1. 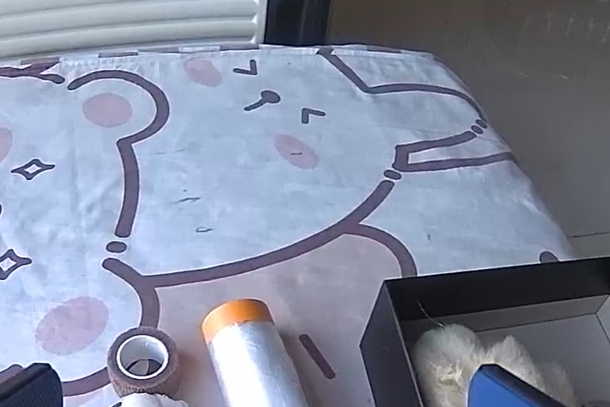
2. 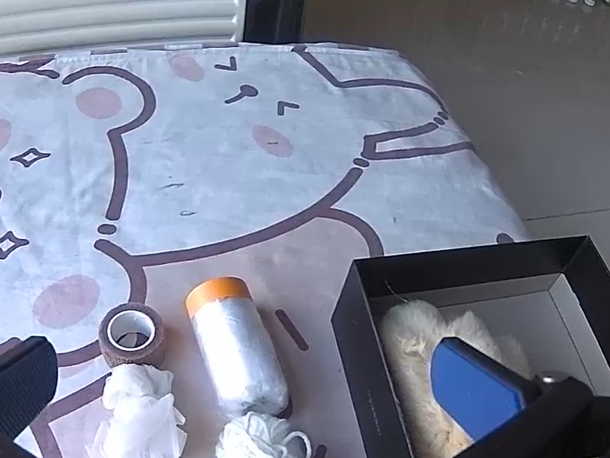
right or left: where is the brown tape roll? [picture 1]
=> Left.
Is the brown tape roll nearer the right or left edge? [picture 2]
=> Left.
